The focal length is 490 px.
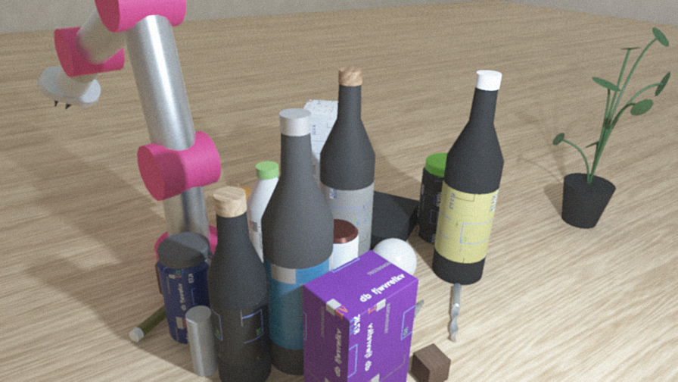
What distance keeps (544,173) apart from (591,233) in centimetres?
24.3

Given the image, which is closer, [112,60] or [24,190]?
[112,60]

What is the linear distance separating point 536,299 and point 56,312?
0.653 metres

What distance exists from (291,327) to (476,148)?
1.049 ft

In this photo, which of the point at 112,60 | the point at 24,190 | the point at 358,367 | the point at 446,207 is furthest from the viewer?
the point at 24,190

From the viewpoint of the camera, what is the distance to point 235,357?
1.710 feet

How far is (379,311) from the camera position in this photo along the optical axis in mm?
435

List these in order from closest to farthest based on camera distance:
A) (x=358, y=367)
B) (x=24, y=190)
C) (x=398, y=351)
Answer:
(x=358, y=367) < (x=398, y=351) < (x=24, y=190)

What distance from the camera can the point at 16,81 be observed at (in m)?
1.611

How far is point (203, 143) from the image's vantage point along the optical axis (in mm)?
678

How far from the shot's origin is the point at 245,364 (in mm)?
527

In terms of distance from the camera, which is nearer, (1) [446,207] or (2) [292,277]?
(2) [292,277]

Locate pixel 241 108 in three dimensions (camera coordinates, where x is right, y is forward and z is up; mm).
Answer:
(-280, 1415, 236)

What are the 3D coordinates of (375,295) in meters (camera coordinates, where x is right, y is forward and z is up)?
(0.033, 0.439, -0.094)

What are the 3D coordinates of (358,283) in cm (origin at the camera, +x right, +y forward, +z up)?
(1.8, 45.5, -8.5)

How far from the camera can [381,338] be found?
45.6 cm

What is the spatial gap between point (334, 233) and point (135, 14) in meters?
0.353

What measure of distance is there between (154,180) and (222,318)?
0.819 feet

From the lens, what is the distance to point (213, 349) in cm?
55.4

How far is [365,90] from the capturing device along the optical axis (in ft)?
5.279

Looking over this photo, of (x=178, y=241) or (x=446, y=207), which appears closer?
(x=178, y=241)

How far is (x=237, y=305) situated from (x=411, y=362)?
9.06 inches

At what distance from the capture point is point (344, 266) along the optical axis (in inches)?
18.78
